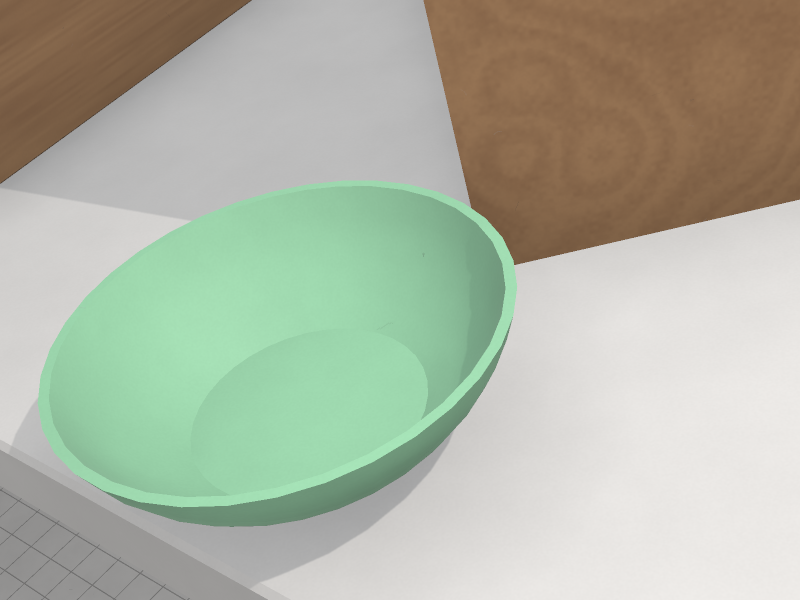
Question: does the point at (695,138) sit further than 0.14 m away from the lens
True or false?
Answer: True

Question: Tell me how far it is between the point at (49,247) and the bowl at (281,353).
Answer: 0.136 m

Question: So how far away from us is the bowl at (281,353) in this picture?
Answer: 0.353 m

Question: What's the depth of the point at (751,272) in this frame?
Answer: 0.339 m

